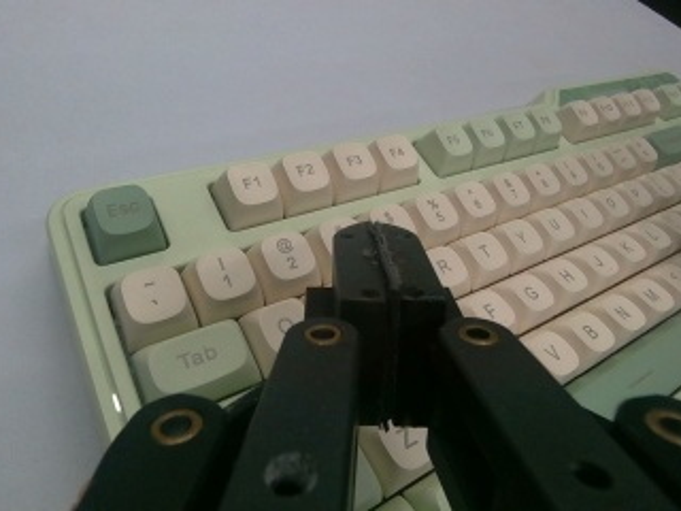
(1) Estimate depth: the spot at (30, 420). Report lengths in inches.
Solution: 4.7
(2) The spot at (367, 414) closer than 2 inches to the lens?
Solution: no
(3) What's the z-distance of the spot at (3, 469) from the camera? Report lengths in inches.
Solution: 4.4
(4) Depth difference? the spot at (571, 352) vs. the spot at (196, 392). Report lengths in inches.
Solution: 1.4
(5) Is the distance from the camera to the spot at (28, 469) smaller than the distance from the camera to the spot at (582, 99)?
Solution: yes
